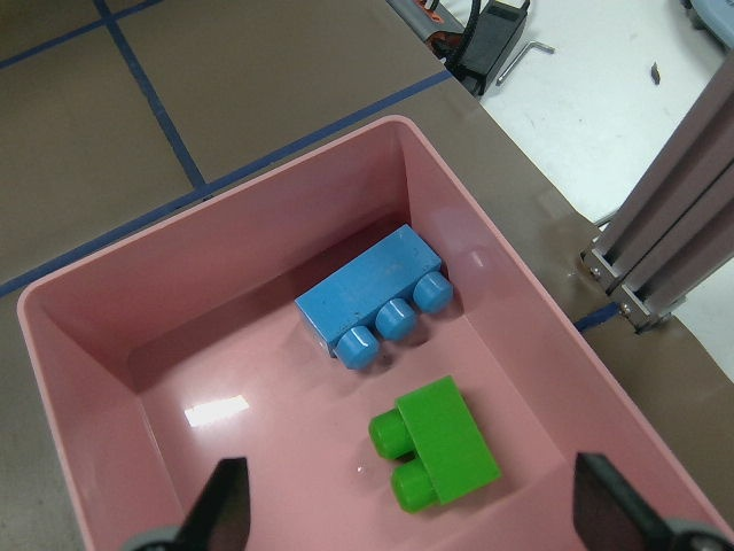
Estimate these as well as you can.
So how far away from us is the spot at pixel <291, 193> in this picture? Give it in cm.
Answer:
I'd estimate 32.9 centimetres.
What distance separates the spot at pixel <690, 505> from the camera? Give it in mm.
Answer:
It's roughly 234 millimetres from the lens.
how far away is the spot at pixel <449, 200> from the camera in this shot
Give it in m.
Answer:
It's 0.317 metres away.
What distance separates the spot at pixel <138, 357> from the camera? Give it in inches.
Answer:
The camera is 14.5 inches from the spot at pixel <138, 357>.
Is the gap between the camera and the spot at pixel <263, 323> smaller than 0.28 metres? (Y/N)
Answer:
N
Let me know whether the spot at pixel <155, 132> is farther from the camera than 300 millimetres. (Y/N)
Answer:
Y
